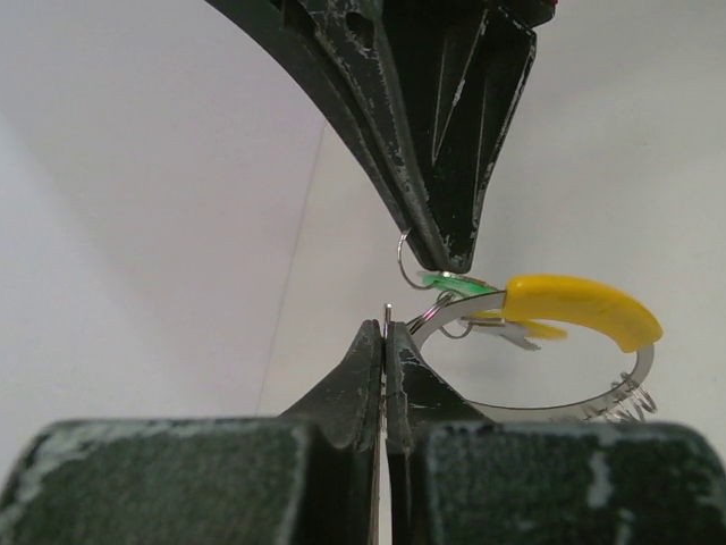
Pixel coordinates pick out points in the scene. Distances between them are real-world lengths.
Operator: What's the as-the-crow-flies distance from the spot at pixel (91, 392) to the spot at pixel (91, 292)?
Robot: about 4.9 inches
Operator: Is the spot at pixel (90, 408) at a shallower depth than the spot at pixel (430, 74)? Return a boolean.
Robot: false
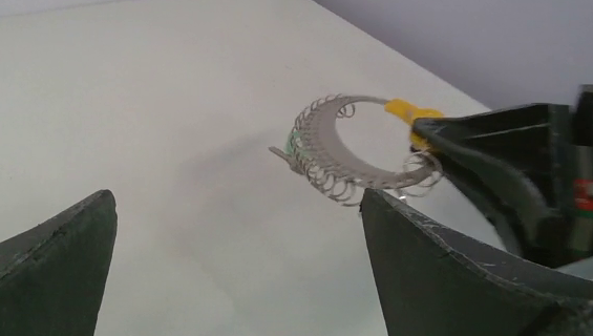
Operator: What's the as-the-crow-flies distance from the spot at pixel (33, 257) to the spot at pixel (411, 278)?
Robot: about 3.3 inches
Operator: Is the spot at pixel (411, 278) at a shallower depth than the spot at pixel (117, 179)? Return a boolean.
Robot: true
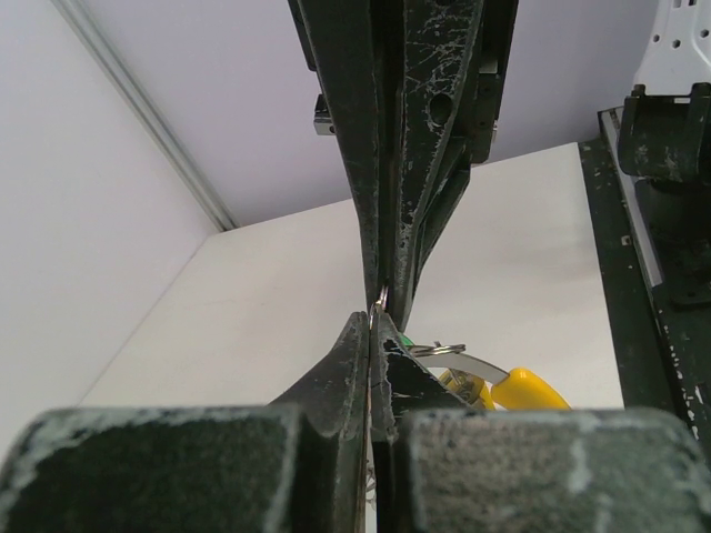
Operator: What's the as-the-crow-flies distance from the spot at pixel (400, 231) to the spot at pixel (313, 329)?
Robot: about 17.7 inches
Operator: Is the spot at pixel (70, 423) at a shallower depth than the spot at pixel (259, 225)? Return a boolean.
Robot: true
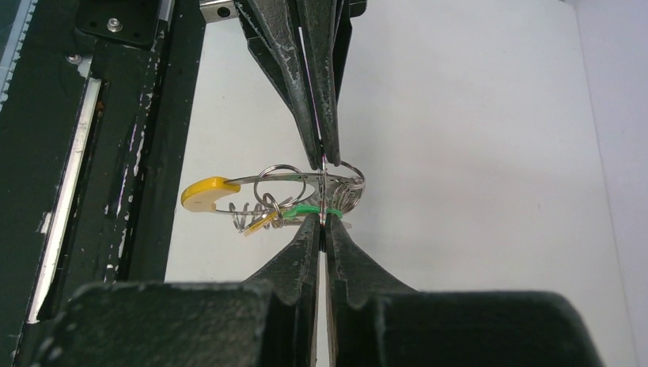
Operator: What's the as-the-crow-flies distance from the spot at pixel (89, 57) to the spot at pixel (476, 70)?
Robot: about 21.0 inches
Operator: Is the spot at pixel (510, 272) at a shallower depth than the spot at pixel (89, 57)? Return a boolean.
Robot: false
